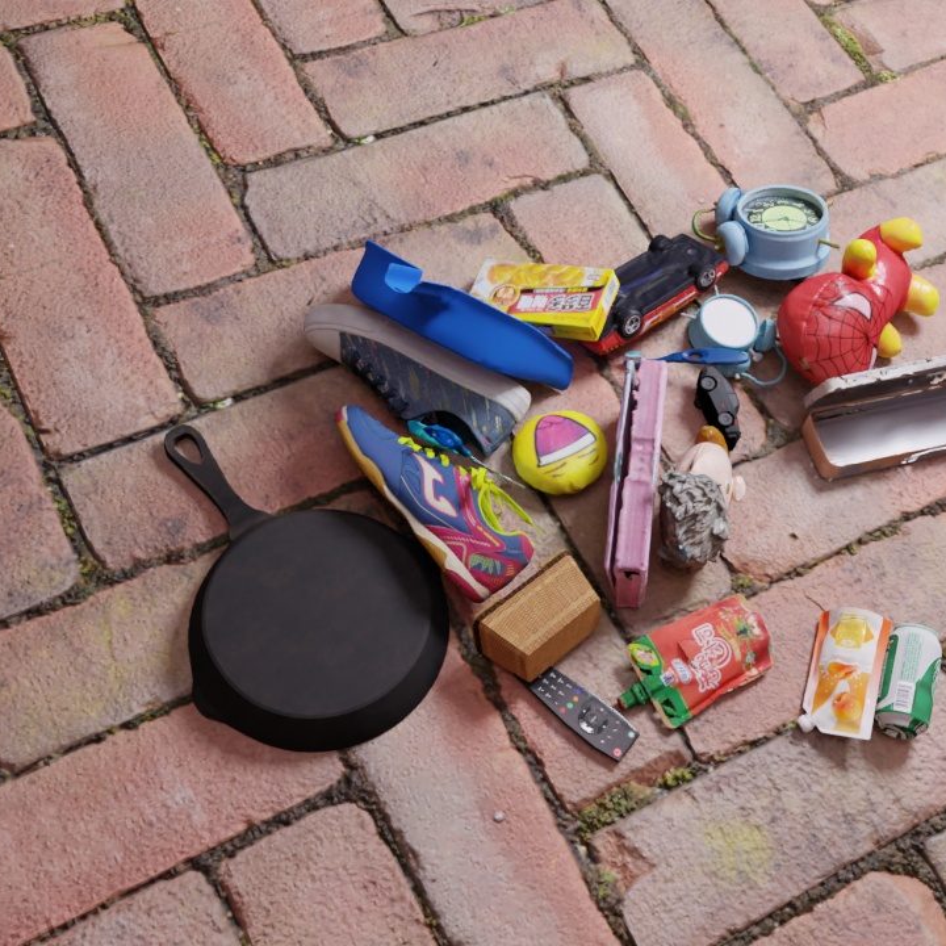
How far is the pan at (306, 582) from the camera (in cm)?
108.4
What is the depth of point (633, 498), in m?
1.137
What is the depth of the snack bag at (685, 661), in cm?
111.4
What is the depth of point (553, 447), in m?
1.167
